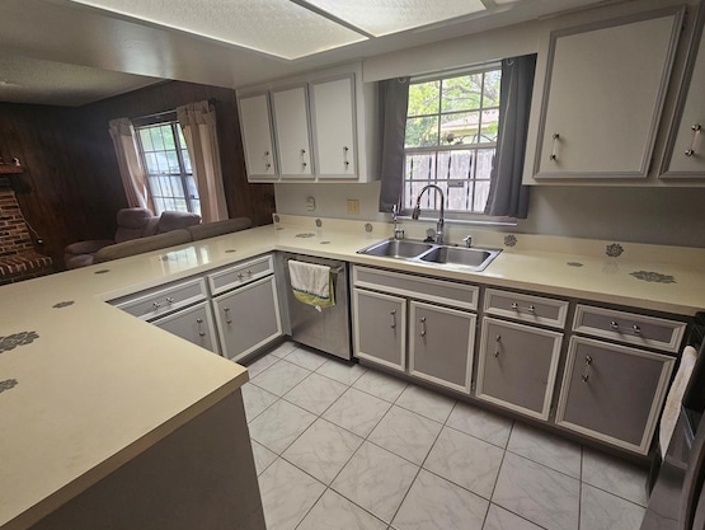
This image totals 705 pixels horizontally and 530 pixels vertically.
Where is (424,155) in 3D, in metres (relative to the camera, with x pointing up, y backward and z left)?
(0.78, -2.42, -0.52)

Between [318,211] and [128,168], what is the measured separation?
3389mm

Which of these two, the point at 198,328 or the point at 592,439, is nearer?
the point at 592,439

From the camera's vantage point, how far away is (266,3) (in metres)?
1.41

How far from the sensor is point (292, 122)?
2548 millimetres

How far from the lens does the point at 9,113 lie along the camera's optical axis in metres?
4.29

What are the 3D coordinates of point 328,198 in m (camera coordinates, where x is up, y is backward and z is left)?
(0.56, -2.89, 0.21)

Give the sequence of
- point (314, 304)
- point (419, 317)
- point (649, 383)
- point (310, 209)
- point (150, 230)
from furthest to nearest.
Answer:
point (150, 230)
point (310, 209)
point (314, 304)
point (419, 317)
point (649, 383)

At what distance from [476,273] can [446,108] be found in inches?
48.0

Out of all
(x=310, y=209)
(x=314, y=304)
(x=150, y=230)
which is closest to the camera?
(x=314, y=304)

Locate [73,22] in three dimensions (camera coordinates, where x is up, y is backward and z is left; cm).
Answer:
(105, -150, 122)

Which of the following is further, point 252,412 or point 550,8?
point 252,412

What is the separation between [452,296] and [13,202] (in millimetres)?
5515

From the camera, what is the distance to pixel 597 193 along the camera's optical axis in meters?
1.83

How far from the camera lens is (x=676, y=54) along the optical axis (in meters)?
1.36

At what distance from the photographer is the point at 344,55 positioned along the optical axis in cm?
211

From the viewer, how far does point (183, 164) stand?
4249 millimetres

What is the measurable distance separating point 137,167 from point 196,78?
2817mm

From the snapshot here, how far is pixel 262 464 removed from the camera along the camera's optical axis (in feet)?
5.56

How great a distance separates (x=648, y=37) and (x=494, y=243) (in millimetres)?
1154

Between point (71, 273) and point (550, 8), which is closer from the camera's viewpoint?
point (550, 8)

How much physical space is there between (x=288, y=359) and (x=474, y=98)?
2.24 m

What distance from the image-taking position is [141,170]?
186 inches
